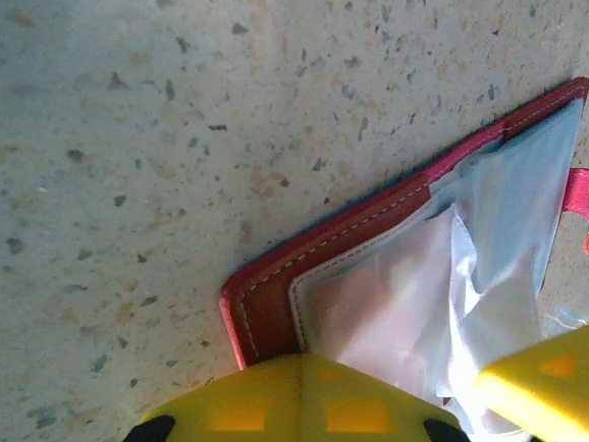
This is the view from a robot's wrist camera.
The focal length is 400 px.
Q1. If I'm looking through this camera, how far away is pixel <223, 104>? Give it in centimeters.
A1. 6.3 cm.

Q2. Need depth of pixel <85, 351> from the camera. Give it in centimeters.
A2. 6.1 cm.

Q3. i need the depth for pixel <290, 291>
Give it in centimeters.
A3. 8.1 cm.

